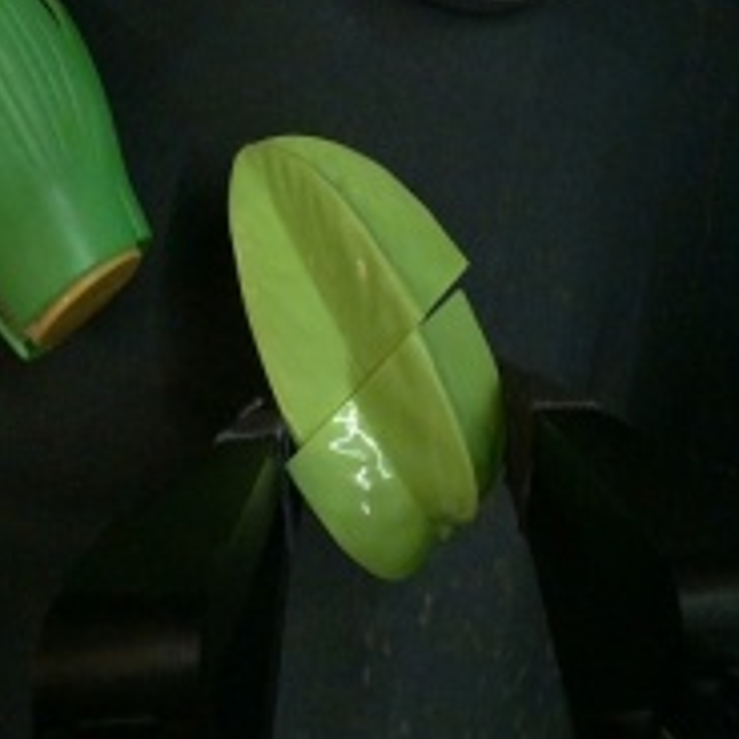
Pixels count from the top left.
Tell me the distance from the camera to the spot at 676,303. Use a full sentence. In camera coordinates, the spot at 676,303 has a depth of 19.0 cm.
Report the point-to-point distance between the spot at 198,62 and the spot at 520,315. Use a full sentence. The segment joining the spot at 198,62 and the spot at 520,315 has a length of 9.6 cm.
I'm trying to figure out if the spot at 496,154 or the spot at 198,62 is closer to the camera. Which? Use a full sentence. When the spot at 496,154 and the spot at 198,62 are compared by distance to the camera, the closer is the spot at 198,62.
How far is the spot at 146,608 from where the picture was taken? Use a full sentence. The spot at 146,608 appears at a camera distance of 7.3 cm.
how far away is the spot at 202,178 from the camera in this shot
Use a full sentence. The distance from the camera to the spot at 202,178 is 14.4 cm.
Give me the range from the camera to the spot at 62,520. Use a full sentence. In camera coordinates, the spot at 62,520 has a depth of 13.8 cm.
